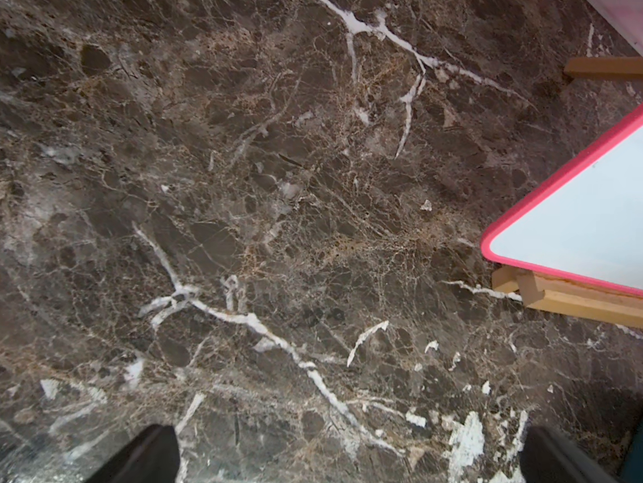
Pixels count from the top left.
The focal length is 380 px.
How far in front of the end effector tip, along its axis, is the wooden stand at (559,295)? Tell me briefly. 6.0 in in the pointing direction.
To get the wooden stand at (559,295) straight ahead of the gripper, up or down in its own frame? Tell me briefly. Move down.
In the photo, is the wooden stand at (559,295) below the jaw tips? No.
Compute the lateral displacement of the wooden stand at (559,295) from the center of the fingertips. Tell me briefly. 5.8 in right, more or less.
